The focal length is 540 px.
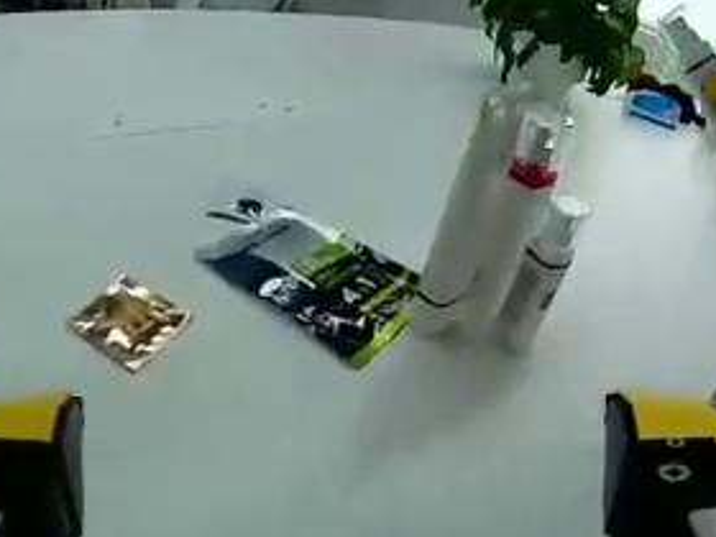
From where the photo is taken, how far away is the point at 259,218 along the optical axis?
47.6 centimetres

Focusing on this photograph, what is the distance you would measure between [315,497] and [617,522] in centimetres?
21.0

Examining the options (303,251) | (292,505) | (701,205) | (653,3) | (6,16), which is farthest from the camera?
(653,3)

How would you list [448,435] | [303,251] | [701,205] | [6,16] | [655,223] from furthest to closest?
[6,16] > [701,205] > [655,223] > [303,251] > [448,435]

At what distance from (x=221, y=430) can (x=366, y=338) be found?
128 mm

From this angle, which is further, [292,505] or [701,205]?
[701,205]

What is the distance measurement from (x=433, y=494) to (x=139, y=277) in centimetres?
25.3

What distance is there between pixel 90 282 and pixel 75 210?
9.6 cm

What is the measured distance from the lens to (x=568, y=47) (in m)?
0.90

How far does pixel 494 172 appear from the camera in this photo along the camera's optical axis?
323 mm

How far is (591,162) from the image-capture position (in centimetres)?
79.8

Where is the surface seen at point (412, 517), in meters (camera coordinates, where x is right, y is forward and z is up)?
(0.030, 0.275, -0.139)

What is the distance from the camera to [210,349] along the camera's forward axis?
34.4 cm

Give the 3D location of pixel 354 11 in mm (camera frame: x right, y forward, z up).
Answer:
(-21, 3382, 1741)

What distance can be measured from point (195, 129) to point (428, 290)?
370mm

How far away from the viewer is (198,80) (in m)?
0.72

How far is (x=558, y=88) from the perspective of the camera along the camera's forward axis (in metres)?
1.02

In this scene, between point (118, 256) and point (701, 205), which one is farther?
point (701, 205)

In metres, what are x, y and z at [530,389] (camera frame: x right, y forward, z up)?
(0.123, 0.371, -0.091)

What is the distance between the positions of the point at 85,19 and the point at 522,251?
3.168 feet

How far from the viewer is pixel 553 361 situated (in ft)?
1.31

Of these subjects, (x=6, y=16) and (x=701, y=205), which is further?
(x=6, y=16)

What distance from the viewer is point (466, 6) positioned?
2.73 meters
